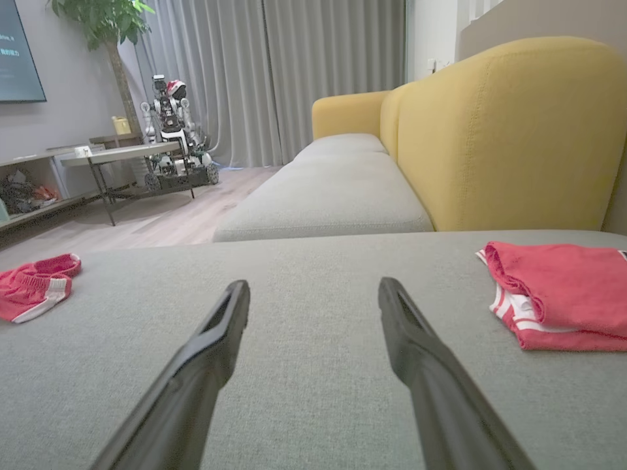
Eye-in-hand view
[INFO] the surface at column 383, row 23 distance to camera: 137.9in
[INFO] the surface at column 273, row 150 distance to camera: 162.3in
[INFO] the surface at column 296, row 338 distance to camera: 12.9in
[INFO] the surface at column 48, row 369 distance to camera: 12.9in
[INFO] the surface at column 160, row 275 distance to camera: 19.3in
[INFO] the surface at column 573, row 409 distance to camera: 9.2in
